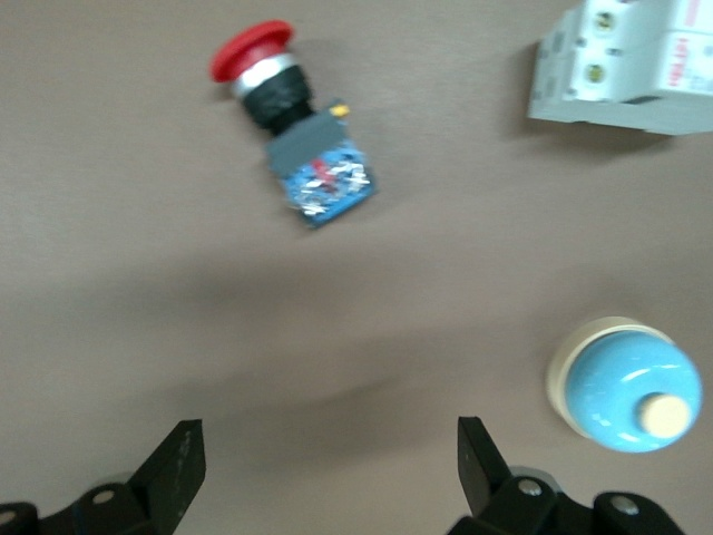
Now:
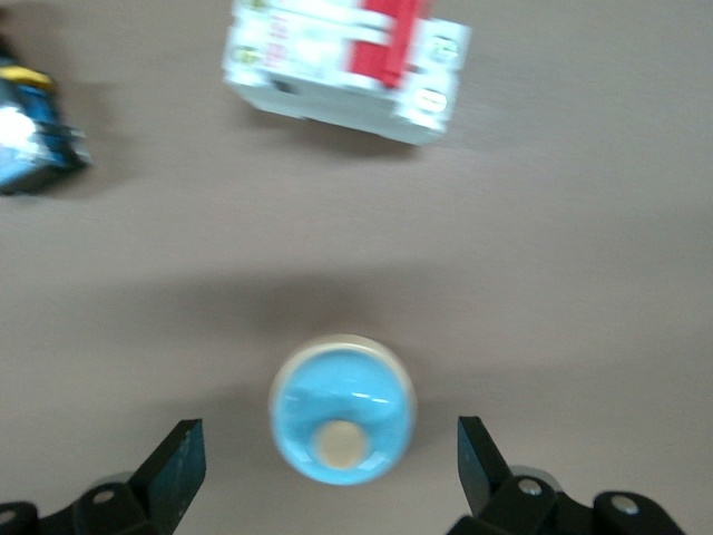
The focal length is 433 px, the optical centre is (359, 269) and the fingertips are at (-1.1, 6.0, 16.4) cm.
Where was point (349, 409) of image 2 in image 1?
[665, 383]
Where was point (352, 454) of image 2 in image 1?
[680, 421]
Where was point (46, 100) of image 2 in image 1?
[347, 131]
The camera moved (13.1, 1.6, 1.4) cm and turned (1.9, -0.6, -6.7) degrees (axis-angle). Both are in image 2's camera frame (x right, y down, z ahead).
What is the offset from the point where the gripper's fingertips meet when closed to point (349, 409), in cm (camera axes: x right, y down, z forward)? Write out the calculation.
Same point in image 1: (665, 383)
Lens distortion: small
With the camera's turn undone = (665, 383) rotated by (-1.9, 0.6, 6.7) degrees = (659, 435)
Disparity in x = 659 - 349 = 310 px
Pixels from centre = 659 - 359 = 300 px
Depth = (focal length · move right - pixels from centre · move ahead) / disparity = (433 · 13.1 - 300 · 1.4) / 310 = (5672.3 - 420) / 310 = 5252.3 / 310 = 16.9 cm
Right of the camera = (x - centre x) · depth / focal length = (349 - 359) · 16.9 / 433 = -0.4 cm
Down from the camera = (y - centre y) · depth / focal length = (409 - 269) · 16.9 / 433 = 5.5 cm
From the fingertips = (right, down, depth) - fingertips = (-0.4, 5.5, 16.9) - (-1.1, 6.0, 16.4) = (0.7, -0.5, 0.5) cm
Between the fingers? maybe
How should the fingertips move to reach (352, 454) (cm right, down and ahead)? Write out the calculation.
Same point in image 1: (680, 421)
Lens distortion: small
With the camera's turn undone = (680, 421) rotated by (-1.9, 0.6, 6.7) degrees = (670, 476)
Disparity in x = 670 - 352 = 318 px
Pixels from centre = 670 - 359 = 311 px
Depth = (focal length · move right - pixels from centre · move ahead) / disparity = (433 · 13.1 - 311 · 1.4) / 318 = (5672.3 - 435.4) / 318 = 5236.9 / 318 = 16.5 cm
Right of the camera = (x - centre x) · depth / focal length = (352 - 359) · 16.5 / 433 = -0.3 cm
Down from the camera = (y - centre y) · depth / focal length = (454 - 269) · 16.5 / 433 = 7.0 cm
From the fingertips = (right, down, depth) - fingertips = (-0.3, 7.0, 16.5) - (-1.1, 6.0, 16.4) = (0.8, 1.0, 0.1) cm
Between the fingers? maybe
